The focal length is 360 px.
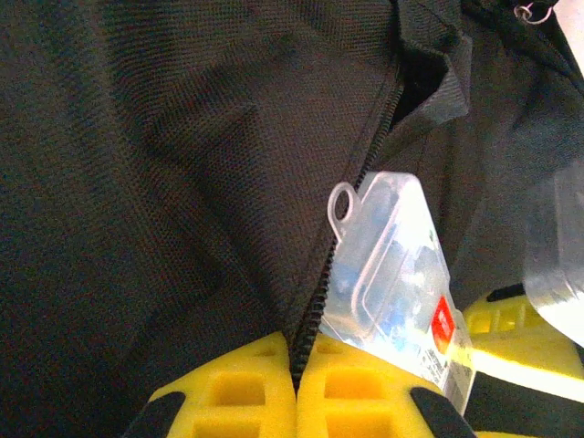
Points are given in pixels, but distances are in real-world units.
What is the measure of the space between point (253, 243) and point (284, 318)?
20mm

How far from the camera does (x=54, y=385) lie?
0.316 ft

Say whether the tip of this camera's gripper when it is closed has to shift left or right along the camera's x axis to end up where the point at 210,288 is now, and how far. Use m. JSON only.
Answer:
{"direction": "left", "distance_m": 0.026}

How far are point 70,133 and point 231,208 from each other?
43 millimetres

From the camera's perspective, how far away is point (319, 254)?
0.09 metres

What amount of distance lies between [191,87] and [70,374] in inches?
3.35

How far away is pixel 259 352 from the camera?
79 millimetres

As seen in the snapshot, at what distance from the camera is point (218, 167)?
3.64 inches

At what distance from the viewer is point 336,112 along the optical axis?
10.1cm

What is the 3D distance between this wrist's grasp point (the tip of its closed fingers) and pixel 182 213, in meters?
0.05

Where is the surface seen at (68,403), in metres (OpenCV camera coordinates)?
(-0.062, 0.052, 0.099)

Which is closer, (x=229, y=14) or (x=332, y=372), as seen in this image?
(x=332, y=372)

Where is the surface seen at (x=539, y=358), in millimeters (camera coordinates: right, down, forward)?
(99, 57, 142)

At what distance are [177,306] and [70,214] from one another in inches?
1.45

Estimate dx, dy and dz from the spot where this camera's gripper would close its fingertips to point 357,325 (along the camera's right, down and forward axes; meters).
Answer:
(0.016, -0.004, 0.007)

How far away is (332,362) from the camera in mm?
74

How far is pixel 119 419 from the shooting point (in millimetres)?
104

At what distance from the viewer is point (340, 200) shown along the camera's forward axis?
0.302 feet

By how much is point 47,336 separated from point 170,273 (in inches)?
1.40

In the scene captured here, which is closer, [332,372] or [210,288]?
[332,372]

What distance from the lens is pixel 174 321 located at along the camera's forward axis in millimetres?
103

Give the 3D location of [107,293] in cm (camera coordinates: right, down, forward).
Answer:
(-5.1, 2.1, 9.7)

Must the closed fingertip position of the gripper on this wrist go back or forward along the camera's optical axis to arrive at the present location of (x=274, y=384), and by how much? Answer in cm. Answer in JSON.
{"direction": "back", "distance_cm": 2.7}

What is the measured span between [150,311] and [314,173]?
0.192 feet
